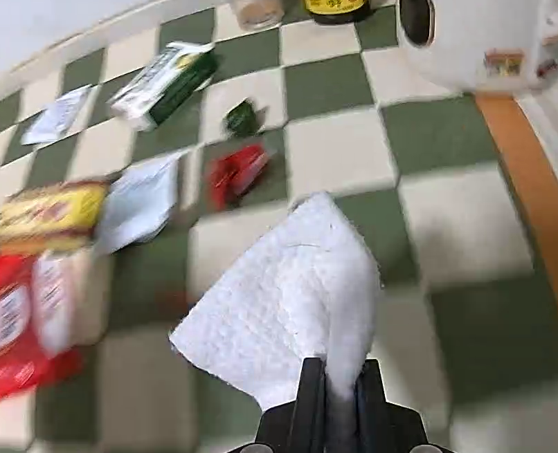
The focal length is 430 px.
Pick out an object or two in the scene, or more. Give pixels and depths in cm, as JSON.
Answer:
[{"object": "white paper towel", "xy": [286, 298], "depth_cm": 11.8}, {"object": "pale paper packet", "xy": [141, 206], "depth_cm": 31.7}, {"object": "yellow packet", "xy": [49, 214], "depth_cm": 32.6}, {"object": "small green scrap", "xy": [244, 117], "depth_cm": 31.6}, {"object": "small red wrapper", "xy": [236, 169], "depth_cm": 29.3}]

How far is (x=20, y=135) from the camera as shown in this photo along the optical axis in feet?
1.455

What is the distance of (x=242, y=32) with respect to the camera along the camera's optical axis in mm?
406

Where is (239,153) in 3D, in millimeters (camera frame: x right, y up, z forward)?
(-28, 52, 301)

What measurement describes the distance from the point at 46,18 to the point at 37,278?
1.094 feet

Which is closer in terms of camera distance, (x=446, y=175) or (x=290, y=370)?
(x=290, y=370)

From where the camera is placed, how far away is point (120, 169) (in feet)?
1.144

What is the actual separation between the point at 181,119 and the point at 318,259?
0.277 meters

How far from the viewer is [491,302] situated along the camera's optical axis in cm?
20.9

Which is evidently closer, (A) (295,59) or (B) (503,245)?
(B) (503,245)

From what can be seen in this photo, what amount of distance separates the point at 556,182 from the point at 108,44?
50.3cm

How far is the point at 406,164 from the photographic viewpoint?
27.1 cm

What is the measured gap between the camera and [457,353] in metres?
0.201

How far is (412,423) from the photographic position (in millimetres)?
87

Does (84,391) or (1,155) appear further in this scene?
(1,155)

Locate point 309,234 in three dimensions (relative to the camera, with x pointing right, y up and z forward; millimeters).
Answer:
(9, -2, 123)

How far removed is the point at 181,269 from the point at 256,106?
5.80 inches

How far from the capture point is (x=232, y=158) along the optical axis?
11.78 inches
